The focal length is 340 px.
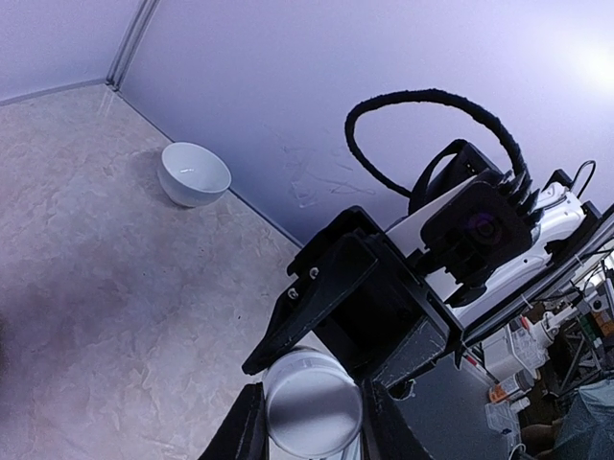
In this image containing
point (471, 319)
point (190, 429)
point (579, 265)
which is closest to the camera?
point (190, 429)

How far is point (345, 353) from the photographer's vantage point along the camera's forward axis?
187 mm

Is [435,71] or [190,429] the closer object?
[190,429]

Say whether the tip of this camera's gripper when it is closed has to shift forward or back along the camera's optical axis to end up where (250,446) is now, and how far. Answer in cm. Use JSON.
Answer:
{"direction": "back", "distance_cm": 2.8}

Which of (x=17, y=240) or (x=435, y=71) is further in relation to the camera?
(x=435, y=71)

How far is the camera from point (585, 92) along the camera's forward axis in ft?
1.405

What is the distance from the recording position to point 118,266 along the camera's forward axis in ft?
1.220

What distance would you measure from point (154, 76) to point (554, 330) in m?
1.514

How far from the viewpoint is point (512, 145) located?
13.2 centimetres

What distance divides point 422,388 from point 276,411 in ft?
1.879

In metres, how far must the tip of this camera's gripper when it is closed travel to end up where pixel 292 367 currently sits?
0.013

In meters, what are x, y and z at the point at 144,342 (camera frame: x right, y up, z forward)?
(-0.181, -0.124, 0.332)

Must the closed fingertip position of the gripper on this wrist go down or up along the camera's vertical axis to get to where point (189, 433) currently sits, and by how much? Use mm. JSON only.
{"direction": "down", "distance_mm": 158}

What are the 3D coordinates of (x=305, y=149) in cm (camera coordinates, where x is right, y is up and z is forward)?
(-0.5, 15.4, 63.6)

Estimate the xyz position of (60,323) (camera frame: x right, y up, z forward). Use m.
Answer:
(-0.258, -0.097, 0.279)

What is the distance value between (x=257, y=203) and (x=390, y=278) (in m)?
0.579

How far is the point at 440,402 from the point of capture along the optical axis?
55.5 centimetres

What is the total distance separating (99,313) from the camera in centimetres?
31.7

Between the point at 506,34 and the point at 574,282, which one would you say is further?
the point at 574,282

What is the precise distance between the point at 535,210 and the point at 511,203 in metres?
0.012

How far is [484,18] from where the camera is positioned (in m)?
0.437

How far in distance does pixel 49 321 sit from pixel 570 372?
4.000m

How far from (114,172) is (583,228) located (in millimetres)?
670

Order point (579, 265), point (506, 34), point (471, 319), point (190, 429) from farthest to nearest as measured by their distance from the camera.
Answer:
point (471, 319) → point (579, 265) → point (506, 34) → point (190, 429)

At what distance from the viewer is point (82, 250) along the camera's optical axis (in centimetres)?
35.0

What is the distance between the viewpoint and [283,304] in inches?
6.96

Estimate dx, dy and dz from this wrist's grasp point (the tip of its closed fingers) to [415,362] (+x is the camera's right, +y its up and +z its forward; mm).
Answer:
(48, -9, 47)
